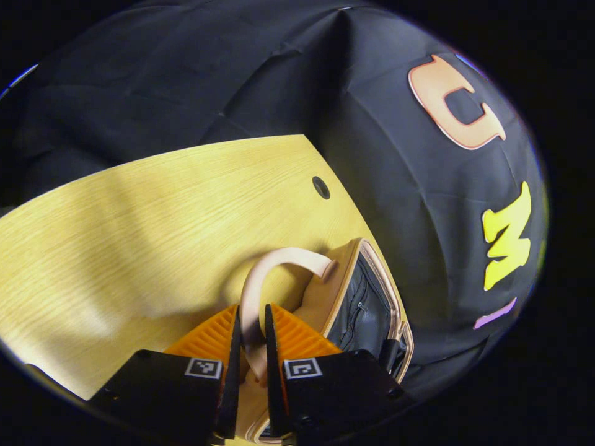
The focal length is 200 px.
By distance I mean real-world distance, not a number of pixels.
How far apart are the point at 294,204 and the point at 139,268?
206 millimetres

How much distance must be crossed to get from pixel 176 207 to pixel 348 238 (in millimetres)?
309

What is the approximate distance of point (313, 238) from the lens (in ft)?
0.874

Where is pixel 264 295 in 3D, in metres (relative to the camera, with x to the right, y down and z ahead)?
(-0.027, 0.073, 0.162)

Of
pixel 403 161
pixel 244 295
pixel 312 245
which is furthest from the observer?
pixel 403 161

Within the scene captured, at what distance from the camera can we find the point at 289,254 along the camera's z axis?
0.168 m

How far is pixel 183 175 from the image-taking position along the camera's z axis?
148 millimetres

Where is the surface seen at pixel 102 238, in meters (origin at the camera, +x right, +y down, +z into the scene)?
(-0.121, 0.011, 0.078)

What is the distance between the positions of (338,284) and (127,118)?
1.816 ft

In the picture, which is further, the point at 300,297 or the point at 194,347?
the point at 300,297

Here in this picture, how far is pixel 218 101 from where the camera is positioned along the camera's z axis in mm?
357

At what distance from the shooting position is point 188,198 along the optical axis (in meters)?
0.144

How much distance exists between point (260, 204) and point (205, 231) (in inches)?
3.14

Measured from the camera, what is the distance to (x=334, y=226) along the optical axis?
343 mm

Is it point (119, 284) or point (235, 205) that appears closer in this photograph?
point (119, 284)

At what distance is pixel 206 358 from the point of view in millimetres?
62

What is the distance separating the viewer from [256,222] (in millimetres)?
194

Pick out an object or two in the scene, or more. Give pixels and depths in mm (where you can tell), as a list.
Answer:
- wooden table (129, 236): 95 mm
- pink suitcase (343, 291)
